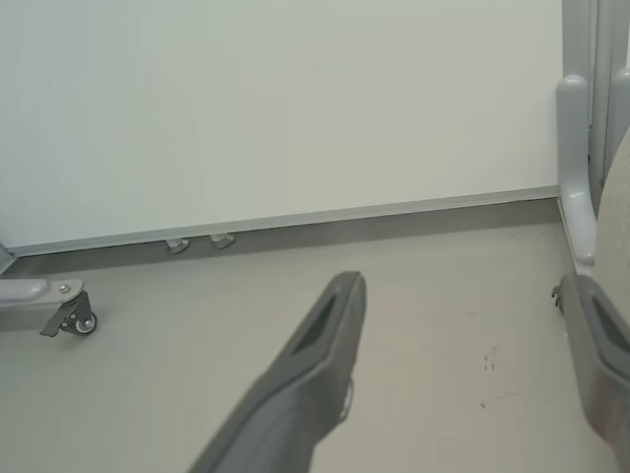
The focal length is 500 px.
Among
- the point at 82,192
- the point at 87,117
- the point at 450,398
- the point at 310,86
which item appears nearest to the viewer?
the point at 450,398

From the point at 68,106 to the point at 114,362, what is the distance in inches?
14.21

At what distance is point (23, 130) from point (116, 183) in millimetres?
135

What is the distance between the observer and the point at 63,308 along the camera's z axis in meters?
0.84

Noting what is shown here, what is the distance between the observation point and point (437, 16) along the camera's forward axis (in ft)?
1.86

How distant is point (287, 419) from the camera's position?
7.7 centimetres

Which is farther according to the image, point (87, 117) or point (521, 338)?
point (87, 117)

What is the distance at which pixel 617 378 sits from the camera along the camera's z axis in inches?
2.78

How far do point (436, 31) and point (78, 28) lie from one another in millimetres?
441

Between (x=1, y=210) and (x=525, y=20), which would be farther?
(x=1, y=210)

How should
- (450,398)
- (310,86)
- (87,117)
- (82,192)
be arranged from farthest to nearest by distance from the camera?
(82,192) > (87,117) > (310,86) > (450,398)

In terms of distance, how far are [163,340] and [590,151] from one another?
662mm

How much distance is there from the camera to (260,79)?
0.68m

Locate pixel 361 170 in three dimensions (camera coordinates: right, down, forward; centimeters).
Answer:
(6.8, -9.5, 72.2)

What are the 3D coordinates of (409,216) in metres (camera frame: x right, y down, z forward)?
(0.159, -0.033, 0.836)

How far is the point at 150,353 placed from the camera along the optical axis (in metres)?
0.78

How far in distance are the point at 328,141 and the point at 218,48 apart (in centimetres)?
17.3

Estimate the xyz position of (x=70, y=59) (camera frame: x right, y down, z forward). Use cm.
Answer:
(-30.3, -22.6, 73.0)

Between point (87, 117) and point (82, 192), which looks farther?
point (82, 192)

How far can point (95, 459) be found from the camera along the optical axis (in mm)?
664

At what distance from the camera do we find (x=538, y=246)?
0.68 m

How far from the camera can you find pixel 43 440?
0.72 metres

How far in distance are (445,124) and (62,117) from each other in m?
0.53
